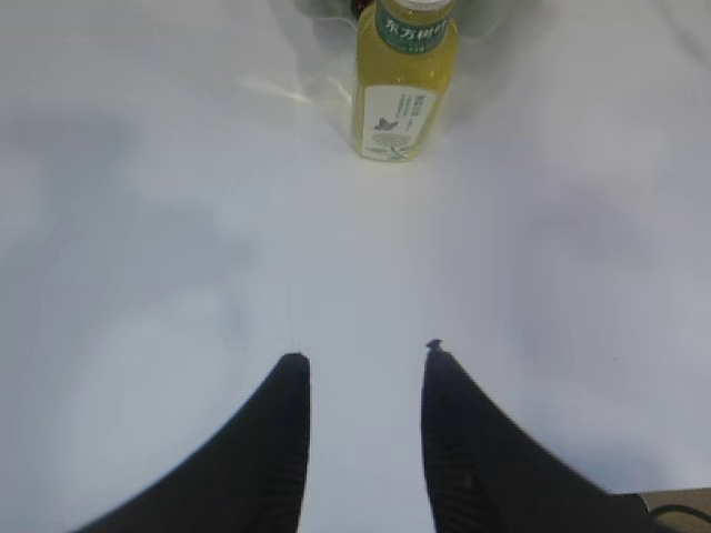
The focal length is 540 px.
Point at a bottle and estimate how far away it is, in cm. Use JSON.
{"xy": [406, 54], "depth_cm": 31.0}
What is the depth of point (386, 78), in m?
0.324
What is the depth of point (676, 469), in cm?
41.2
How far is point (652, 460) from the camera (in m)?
0.412
